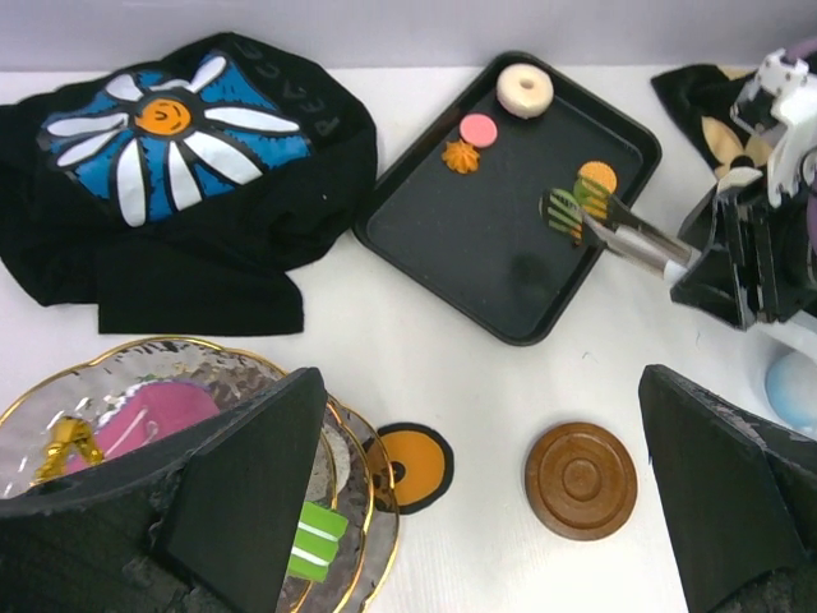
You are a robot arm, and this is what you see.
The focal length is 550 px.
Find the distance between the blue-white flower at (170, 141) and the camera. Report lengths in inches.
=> 18.9 inches
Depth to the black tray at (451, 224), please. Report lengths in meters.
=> 0.606 meters
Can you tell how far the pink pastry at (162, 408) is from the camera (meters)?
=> 0.240 meters
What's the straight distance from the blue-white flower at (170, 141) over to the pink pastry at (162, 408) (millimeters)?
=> 336 millimeters
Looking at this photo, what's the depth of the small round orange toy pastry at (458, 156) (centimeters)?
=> 63.3 centimeters
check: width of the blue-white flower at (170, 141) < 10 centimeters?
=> Nope
